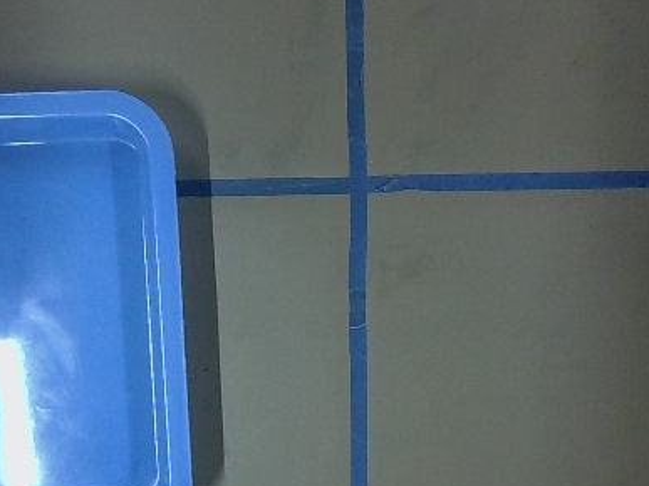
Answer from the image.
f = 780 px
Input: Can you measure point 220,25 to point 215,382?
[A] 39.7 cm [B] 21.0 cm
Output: [B]
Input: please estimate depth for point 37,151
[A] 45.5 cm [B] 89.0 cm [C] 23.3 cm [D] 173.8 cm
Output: [A]
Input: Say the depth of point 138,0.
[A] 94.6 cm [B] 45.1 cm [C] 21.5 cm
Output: [B]
